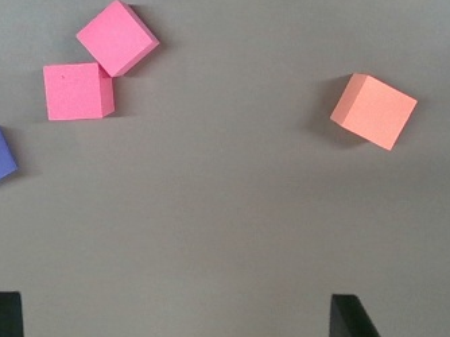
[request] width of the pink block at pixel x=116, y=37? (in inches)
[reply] My estimate is 2.4 in.
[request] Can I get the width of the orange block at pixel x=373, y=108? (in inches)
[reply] About 2.8 in across.
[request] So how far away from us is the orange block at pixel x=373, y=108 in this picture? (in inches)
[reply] 21.8 in.
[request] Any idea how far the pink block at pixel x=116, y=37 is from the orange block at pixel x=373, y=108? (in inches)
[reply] Looks like 11.2 in.
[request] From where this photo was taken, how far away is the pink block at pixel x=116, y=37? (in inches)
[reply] 21.9 in from the camera.
